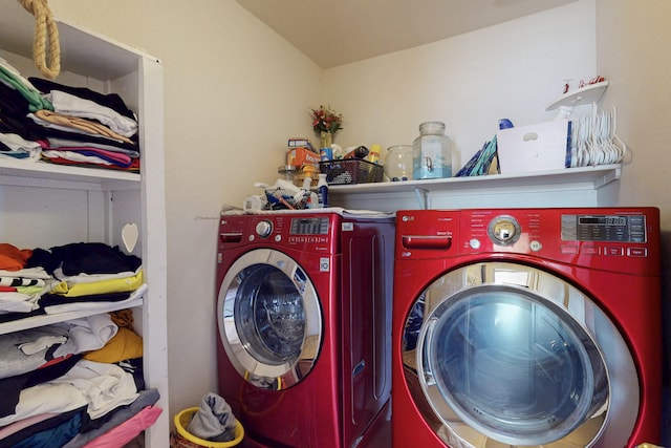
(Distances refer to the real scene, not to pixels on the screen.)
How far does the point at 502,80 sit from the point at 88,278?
211cm

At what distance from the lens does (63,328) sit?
2.92 feet

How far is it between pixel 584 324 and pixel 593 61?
56.6 inches

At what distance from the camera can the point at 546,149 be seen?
1.35 metres

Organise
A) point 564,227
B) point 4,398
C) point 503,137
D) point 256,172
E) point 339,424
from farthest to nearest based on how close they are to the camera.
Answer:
point 256,172 > point 503,137 > point 339,424 > point 564,227 > point 4,398

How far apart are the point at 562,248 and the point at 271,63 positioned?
1.78 m

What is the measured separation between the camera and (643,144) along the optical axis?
102cm

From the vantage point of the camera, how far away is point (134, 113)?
97 cm

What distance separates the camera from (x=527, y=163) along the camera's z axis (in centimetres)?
139

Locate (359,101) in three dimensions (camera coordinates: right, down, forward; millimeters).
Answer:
(169, -877, 2211)

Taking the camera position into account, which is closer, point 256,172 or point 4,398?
point 4,398

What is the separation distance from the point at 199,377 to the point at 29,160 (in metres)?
1.12

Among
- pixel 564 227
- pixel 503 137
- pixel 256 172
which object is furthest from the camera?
pixel 256 172

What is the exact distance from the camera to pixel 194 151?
145 cm

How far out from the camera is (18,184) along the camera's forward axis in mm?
942

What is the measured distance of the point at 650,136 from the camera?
3.18ft

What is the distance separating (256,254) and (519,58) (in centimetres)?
178

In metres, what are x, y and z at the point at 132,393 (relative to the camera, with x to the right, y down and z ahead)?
(-0.57, 0.47, 0.86)

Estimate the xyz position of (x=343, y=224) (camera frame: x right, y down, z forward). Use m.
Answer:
(0.03, 0.00, 1.26)

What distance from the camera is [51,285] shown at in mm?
791

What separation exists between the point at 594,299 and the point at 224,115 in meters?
1.68

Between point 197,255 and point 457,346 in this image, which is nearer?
point 457,346

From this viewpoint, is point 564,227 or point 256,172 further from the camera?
point 256,172
